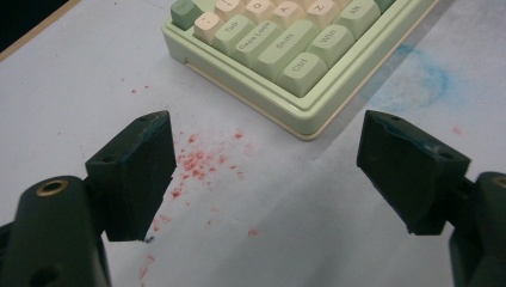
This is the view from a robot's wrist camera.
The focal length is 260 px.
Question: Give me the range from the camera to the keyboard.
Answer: approximately 140 mm

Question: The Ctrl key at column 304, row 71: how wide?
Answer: approximately 22 mm

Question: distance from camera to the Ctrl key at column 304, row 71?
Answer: approximately 130 mm

